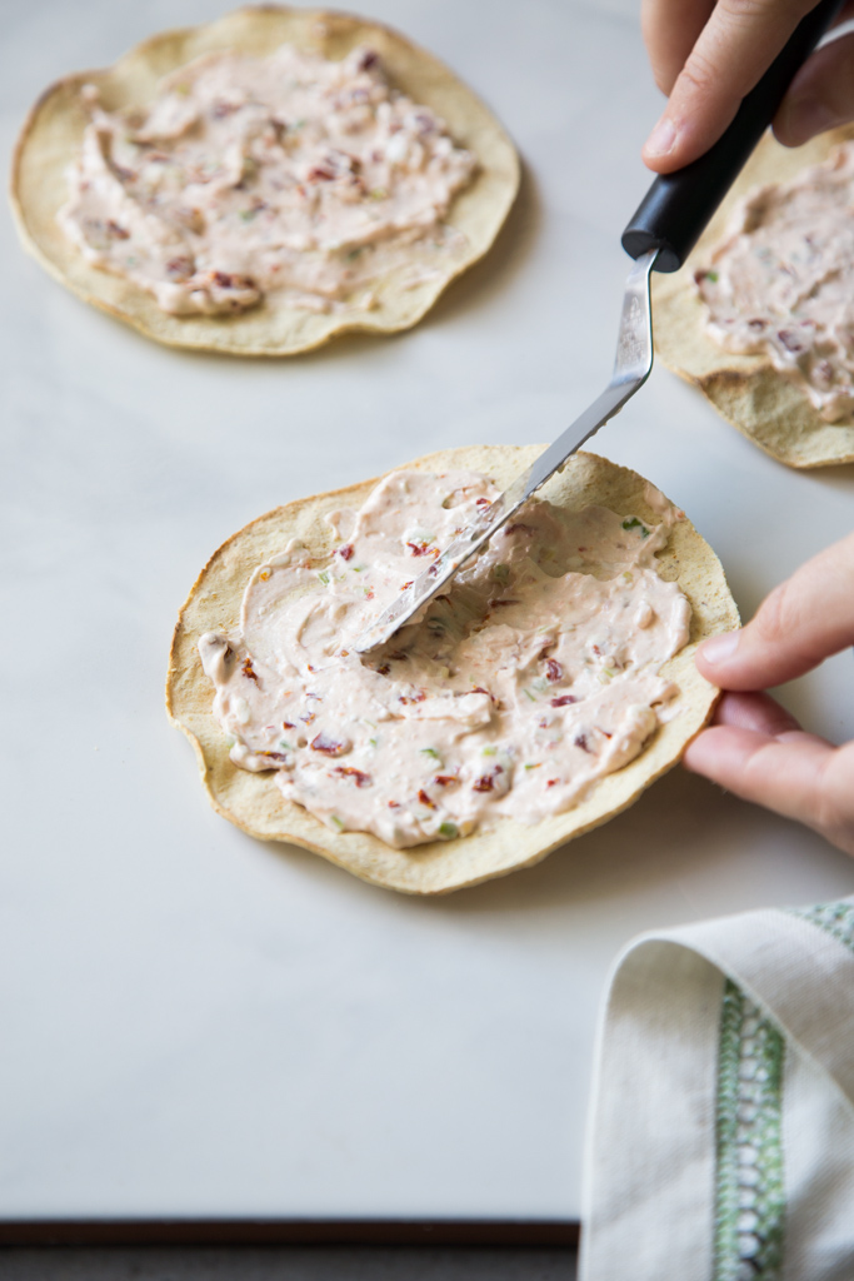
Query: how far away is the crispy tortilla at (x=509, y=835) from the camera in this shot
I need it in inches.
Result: 14.9 inches
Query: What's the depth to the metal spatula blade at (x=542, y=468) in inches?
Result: 16.0 inches
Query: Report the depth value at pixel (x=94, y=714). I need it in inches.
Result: 16.5 inches
